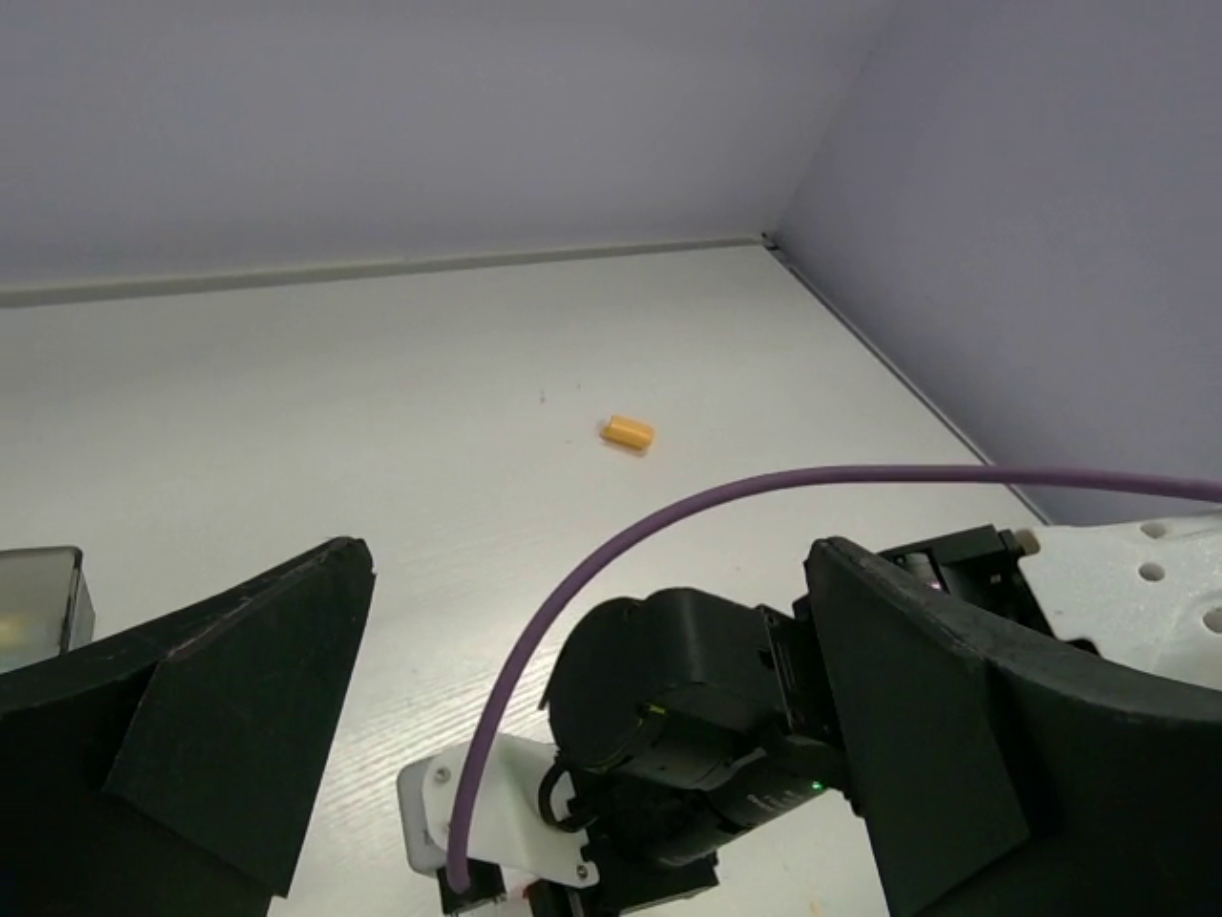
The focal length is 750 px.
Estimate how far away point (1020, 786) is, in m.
0.07
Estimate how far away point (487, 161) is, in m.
0.74
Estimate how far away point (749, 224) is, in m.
1.03
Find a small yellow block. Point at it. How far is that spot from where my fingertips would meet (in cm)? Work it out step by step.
Where the fingertips would meet: pixel (587, 550), depth ≈ 14.9 cm
Small yellow block: pixel (621, 430), depth ≈ 65.6 cm
Ahead = object depth − fingertip depth = 65.6 − 14.9 = 50.7 cm
Right of the fingertips ≈ 1.0 cm
Down from the fingertips ≈ -5.0 cm
Total distance = √(ahead² + right² + down²) = √(50.7² + 1.0² + (-5.0)²) = 51.0 cm
